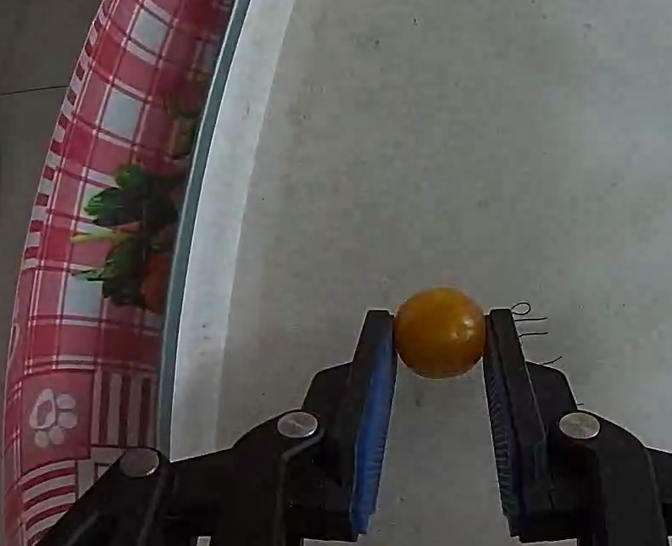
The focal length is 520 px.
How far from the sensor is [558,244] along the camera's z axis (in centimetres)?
13.5

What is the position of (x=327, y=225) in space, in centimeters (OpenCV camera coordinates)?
(-0.2, -1.4, 15.2)

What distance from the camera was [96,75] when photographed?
0.12 m

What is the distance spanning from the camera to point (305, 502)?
0.07m

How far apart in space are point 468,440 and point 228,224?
9.0 cm

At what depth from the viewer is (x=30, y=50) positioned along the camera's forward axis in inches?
36.99

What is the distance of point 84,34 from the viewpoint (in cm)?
89.7

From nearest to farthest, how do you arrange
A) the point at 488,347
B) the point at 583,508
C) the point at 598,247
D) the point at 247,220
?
the point at 583,508 < the point at 488,347 < the point at 598,247 < the point at 247,220

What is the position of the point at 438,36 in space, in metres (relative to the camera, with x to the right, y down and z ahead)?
(0.030, -0.072, 0.146)

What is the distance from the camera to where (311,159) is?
154 millimetres

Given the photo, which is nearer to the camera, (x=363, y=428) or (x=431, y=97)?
(x=363, y=428)

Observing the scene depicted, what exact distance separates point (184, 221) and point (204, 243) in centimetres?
1.0

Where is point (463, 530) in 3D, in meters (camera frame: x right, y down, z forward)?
(0.033, 0.077, 0.138)

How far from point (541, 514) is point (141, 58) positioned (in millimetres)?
150

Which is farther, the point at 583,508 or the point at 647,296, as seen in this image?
the point at 647,296

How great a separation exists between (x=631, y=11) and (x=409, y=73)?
77 millimetres

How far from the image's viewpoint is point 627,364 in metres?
0.13

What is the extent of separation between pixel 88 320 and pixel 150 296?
0.071 feet

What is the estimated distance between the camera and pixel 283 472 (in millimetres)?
77

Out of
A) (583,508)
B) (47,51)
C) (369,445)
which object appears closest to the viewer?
(583,508)

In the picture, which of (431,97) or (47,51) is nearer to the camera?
(431,97)

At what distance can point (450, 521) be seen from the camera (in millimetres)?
139

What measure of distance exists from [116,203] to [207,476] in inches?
3.63
